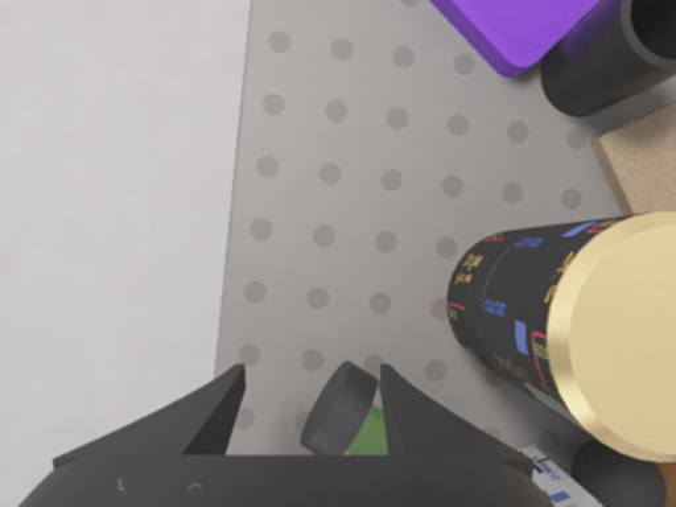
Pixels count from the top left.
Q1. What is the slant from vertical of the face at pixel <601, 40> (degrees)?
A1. ~1°.

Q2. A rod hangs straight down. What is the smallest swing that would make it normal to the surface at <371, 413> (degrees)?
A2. ~30°.

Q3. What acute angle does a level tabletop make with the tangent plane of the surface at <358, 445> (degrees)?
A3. ~8°.

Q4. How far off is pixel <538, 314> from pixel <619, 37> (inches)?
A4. ~4.8 in.

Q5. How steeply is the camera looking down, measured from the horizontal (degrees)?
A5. ~87°.

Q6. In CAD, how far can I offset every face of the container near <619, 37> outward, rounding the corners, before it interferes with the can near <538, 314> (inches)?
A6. ~2.5 in.

